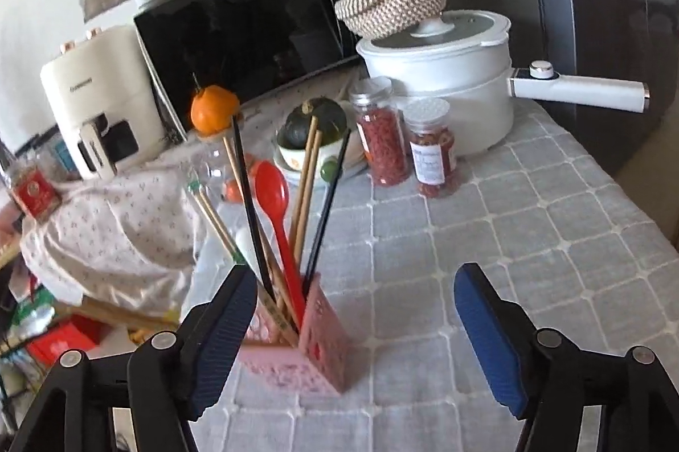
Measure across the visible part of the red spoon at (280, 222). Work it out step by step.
True size ≈ 10.9 cm
Endpoints: (263, 162), (302, 294)
Size in pixels = √((302 − 263)² + (294 − 162)²) = 138 px
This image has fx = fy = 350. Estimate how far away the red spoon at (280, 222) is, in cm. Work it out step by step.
Distance = focal length × true size ÷ size in pixels = 350 × 10.9 ÷ 138 = 27.6 cm
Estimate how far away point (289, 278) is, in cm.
26.2
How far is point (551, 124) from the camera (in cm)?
50.3
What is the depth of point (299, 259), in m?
0.27
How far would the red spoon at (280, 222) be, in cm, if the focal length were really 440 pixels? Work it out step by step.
Distance = focal length × true size ÷ size in pixels = 440 × 10.9 ÷ 138 = 34.8 cm
